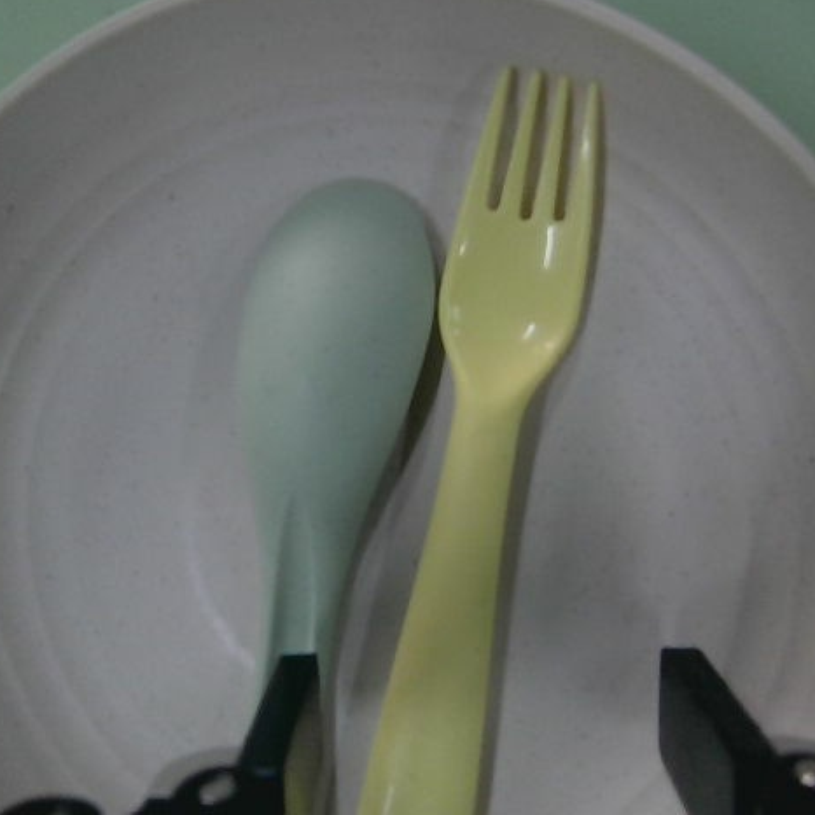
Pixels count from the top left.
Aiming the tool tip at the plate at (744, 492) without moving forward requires 1.8 in to the right and 1.7 in up.
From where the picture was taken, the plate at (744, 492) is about 5.7 in away.
